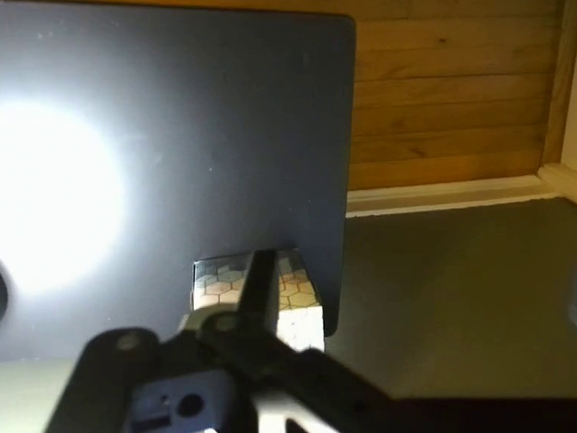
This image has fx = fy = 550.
Q: Could you estimate how far the tissue box seen at (298, 292) is from the camera? Measure in inches.
A: 19.9
Q: What's the range from the camera to the dark tabletop seen at (233, 106)? Measure in inches.
A: 21.3
Q: Out of the spot at pixel (273, 145) and the spot at pixel (70, 427), which is closer in?
A: spot at pixel (70, 427)
Q: Report the depth value at the spot at pixel (69, 55). Measure in inches.
A: 19.9
Q: Is the spot at pixel (413, 237) nearer to the camera than the spot at pixel (136, 417), or the other way round?
A: spot at pixel (136, 417)
